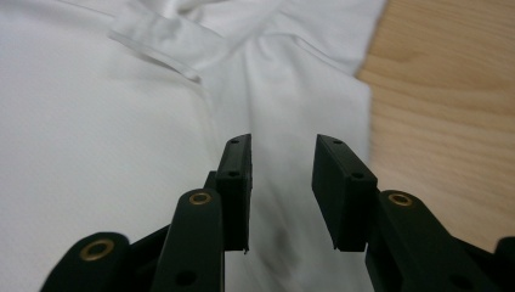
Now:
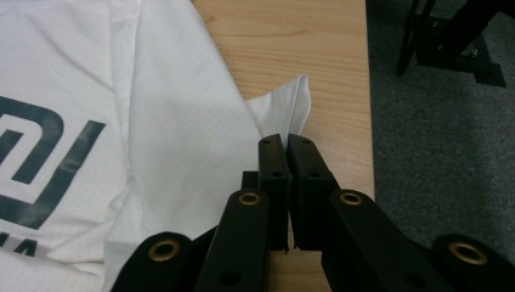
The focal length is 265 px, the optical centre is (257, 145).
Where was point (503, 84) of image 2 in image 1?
out of view
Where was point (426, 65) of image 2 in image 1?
out of view
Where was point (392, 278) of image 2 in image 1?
on the gripper
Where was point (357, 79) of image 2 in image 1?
out of view
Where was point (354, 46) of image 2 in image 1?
out of view
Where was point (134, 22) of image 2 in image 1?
out of view
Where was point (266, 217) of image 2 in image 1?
on the gripper
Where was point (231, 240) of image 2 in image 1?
on the gripper
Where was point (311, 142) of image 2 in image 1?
on the gripper
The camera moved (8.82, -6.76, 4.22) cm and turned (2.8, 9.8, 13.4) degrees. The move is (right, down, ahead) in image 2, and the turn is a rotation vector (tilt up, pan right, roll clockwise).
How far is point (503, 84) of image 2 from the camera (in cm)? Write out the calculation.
In image 1: out of view, so can't triangulate
Depth by eye ~ 105.6 cm
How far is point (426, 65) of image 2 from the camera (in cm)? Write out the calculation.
In image 1: out of view, so can't triangulate
Depth by eye ~ 108.5 cm
